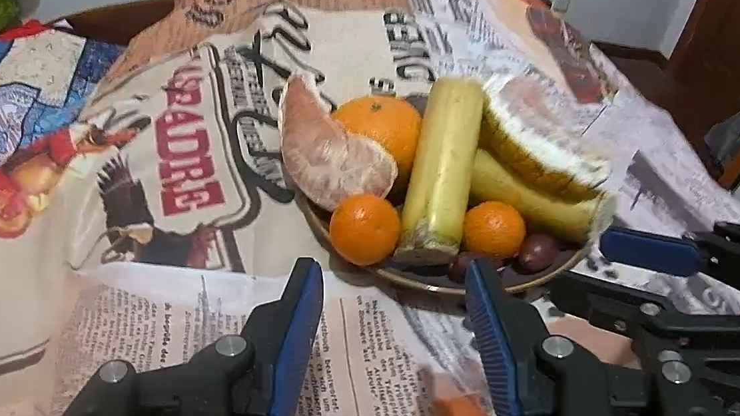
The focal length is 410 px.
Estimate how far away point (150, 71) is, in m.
0.392
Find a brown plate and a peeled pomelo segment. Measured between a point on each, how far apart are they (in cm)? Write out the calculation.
Brown plate: at (430, 277), depth ≈ 20.5 cm
Peeled pomelo segment: at (330, 164), depth ≈ 21.9 cm
Difference across the image ≈ 7.9 cm
Depth difference = 21.9 - 20.5 = 1.4 cm
Total distance = √(difference across the image² + depth difference²) = √(7.9² + 1.4²) = 8.0 cm
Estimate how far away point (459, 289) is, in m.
0.192
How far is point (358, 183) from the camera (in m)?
0.211
